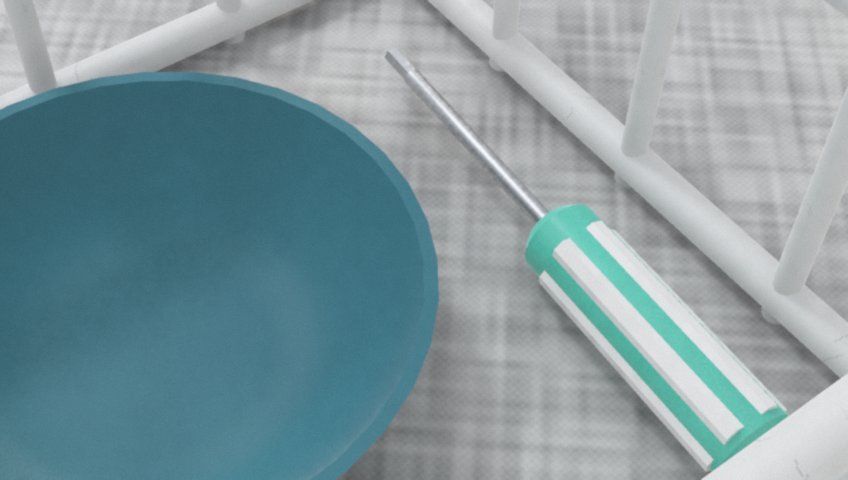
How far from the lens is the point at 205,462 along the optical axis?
26.0cm

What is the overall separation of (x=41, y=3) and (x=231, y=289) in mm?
120

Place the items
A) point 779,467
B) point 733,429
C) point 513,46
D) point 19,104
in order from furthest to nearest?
1. point 513,46
2. point 19,104
3. point 733,429
4. point 779,467

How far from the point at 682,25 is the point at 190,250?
0.15 metres

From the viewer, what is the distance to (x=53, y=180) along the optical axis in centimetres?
29.3

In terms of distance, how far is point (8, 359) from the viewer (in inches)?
10.83

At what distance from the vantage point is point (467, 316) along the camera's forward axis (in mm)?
290

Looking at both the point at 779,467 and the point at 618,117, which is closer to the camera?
the point at 779,467

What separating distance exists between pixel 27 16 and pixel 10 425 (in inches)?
3.82

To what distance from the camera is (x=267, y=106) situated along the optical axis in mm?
293

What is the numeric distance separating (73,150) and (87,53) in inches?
2.21

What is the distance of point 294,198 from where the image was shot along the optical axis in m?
0.29

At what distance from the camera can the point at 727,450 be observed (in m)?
0.25

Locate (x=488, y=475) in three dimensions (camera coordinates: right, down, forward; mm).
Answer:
(13, 49, 264)

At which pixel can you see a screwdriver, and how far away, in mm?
(628, 311), 267 mm

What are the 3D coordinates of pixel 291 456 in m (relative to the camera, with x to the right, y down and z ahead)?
(-0.027, 0.044, 0.255)

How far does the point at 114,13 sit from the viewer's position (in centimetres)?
35.2
